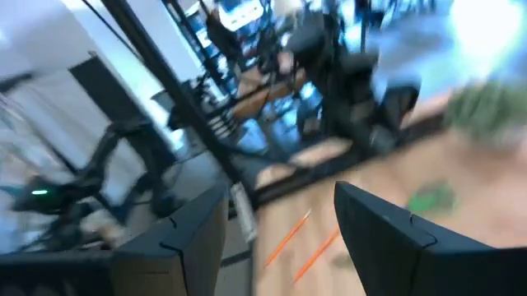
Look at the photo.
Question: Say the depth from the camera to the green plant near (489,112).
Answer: 20.5 inches.

